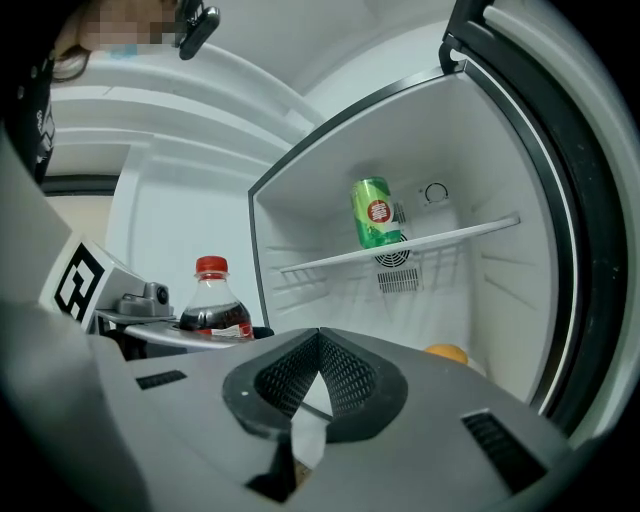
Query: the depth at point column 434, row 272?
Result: That's 262 mm.
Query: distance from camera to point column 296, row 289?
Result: It's about 313 mm away.
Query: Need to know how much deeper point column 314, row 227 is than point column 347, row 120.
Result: I'd say 245 mm.
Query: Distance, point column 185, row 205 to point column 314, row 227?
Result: It's about 547 mm.
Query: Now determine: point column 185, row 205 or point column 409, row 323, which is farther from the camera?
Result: Point column 185, row 205.
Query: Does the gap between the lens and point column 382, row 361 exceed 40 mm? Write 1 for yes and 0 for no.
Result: 1
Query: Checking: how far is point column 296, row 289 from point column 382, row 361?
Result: That's roughly 263 mm.
